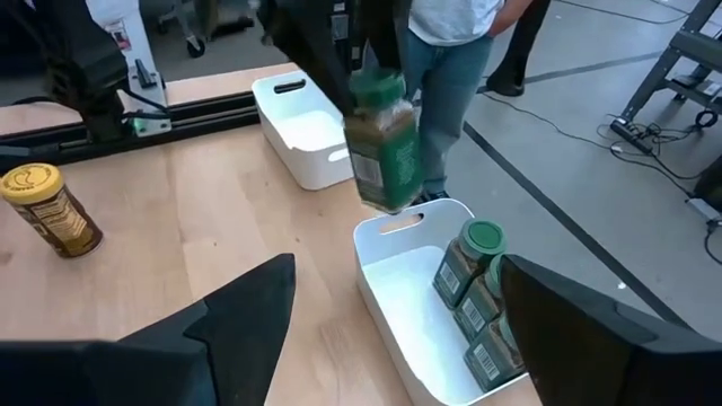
Where does the green-lidded spice jar at column 477, row 246 sit, left or right, with respect to the gripper?
right
Give the distance from the end effector fingertips to the yellow-lidded jar at column 34, row 190. I need it in meters. Digits only.
0.412
Tell me how far into the scene the green-lidded spice jar at column 477, row 246 sits, measured from the camera. I need it in meters. Digits only.
0.340
